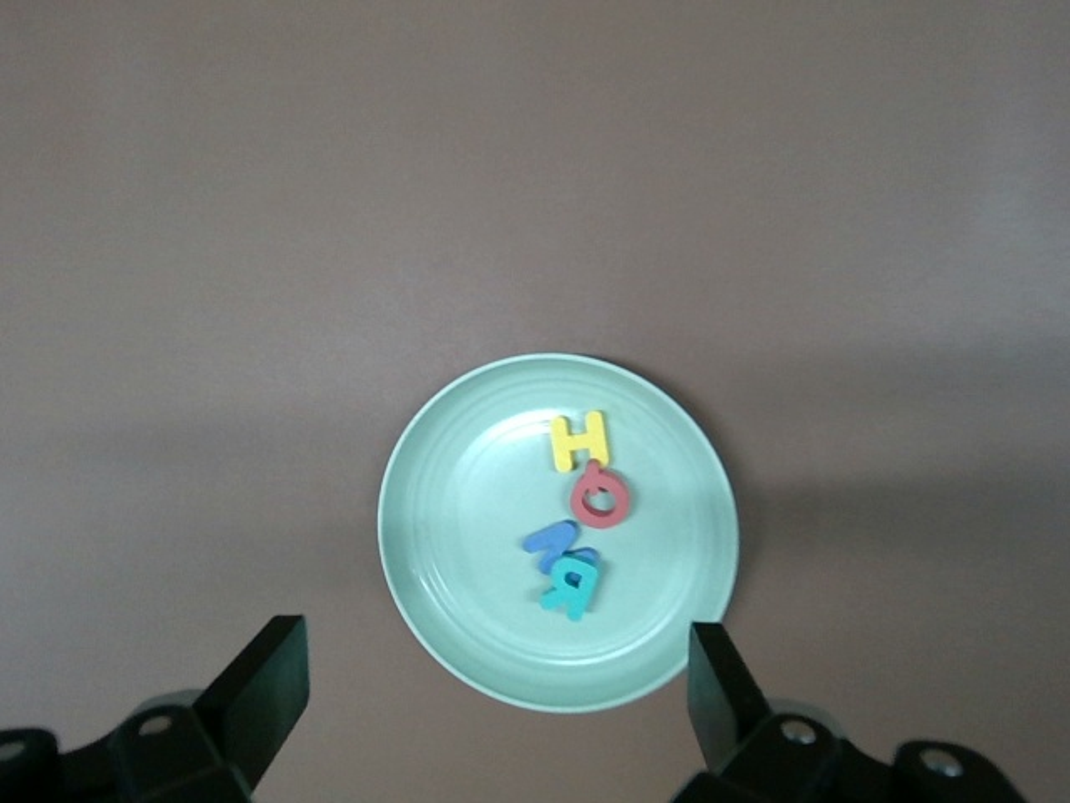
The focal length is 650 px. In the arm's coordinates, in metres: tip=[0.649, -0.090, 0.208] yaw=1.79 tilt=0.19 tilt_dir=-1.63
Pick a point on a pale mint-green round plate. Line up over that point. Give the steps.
Pale mint-green round plate: pixel (440, 569)
Spot straight below the gripper: (589, 505)
Gap right in the image ≈ -0.090 m
Gap up in the image ≈ -0.039 m
Image right, in the arm's axes = (cos(yaw), sin(yaw)) = (cos(1.79), sin(1.79)) = (-0.217, 0.976)
Image up, in the arm's axes = (-sin(yaw), cos(yaw)) = (-0.976, -0.217)
Move = gap right × image right + gap up × image up = -0.090 × (-0.217, 0.976) + (-0.039) × (-0.976, -0.217) = (0.058, -0.079) m
New position = tip + move = (0.649, -0.090) + (0.058, -0.079) = (0.707, -0.169) m
Distance to move = √(0.058² + (-0.079)²) = 0.098 m
Lined up already (within 0.02 m)? 0.098 ≥ 0.02, so no
